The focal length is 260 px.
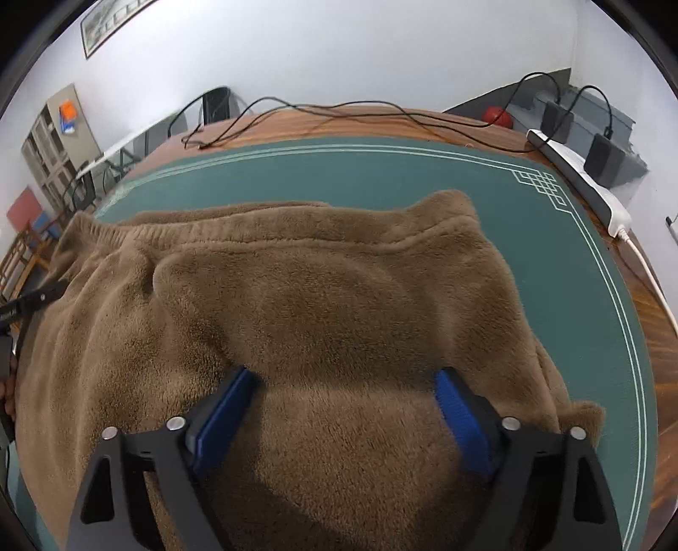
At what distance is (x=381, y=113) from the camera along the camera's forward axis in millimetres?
366

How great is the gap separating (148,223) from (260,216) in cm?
13.0

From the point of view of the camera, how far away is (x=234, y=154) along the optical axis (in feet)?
1.012

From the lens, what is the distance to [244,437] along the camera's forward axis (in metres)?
0.087

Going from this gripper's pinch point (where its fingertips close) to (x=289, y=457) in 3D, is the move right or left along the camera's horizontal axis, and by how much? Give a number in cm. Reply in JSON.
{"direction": "left", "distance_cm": 2.1}

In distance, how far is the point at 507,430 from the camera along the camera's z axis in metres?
0.060

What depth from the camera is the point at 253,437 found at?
87 mm

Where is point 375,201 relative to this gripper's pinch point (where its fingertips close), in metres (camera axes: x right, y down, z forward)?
(0.026, -0.120, 0.082)

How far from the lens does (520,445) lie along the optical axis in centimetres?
5.3

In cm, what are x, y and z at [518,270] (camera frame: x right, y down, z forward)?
(12.9, -2.1, 16.0)

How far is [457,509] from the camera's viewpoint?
0.066m

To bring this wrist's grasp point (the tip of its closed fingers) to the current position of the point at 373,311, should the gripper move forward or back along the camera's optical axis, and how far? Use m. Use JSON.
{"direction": "back", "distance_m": 0.020}

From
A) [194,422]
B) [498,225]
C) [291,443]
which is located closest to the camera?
[194,422]

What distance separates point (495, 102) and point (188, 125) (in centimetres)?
233.3

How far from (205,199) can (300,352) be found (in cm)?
23.2

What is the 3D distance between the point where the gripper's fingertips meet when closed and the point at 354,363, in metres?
0.028

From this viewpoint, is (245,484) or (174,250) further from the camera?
(174,250)

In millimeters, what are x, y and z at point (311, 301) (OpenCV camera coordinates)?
(-13, 1, 109)

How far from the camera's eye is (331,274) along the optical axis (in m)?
0.114

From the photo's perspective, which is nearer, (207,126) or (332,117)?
(332,117)

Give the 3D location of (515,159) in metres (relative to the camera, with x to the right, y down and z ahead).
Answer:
(0.238, -0.192, 0.263)

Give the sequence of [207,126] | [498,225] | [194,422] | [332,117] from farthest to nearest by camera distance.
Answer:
[207,126] → [332,117] → [498,225] → [194,422]

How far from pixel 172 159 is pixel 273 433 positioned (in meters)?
0.509

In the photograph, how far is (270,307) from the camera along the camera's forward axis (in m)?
0.109

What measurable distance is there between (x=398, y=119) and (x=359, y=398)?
1.387 ft

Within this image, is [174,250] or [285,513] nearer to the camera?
[285,513]

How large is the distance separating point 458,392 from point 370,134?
1.150 feet
